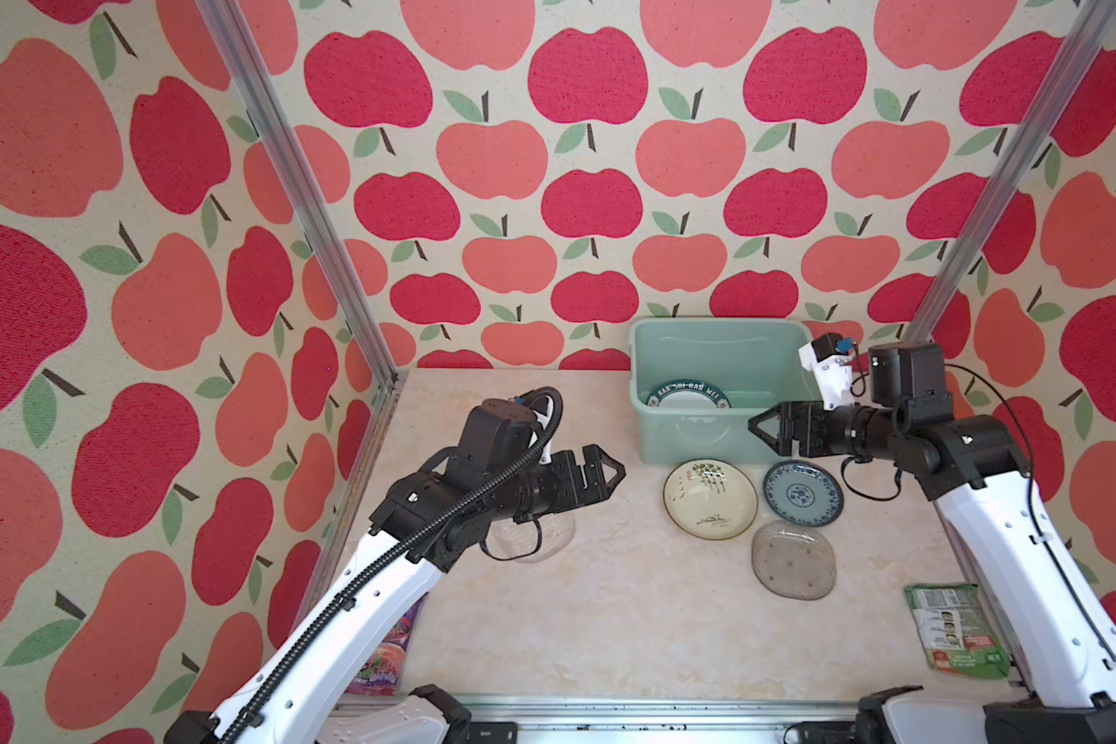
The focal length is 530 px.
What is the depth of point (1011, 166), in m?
0.875
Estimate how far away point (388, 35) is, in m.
0.774
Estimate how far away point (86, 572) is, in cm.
55.8
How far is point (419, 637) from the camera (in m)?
0.861
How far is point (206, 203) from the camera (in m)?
0.720
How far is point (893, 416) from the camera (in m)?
0.562
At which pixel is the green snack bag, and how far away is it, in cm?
(962, 619), 85.8 cm
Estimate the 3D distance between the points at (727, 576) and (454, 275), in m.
0.787
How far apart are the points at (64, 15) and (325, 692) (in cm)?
70.1
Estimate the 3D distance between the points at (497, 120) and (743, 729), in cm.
102.8
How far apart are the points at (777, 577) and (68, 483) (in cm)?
94.3
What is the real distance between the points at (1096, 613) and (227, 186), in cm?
110.5
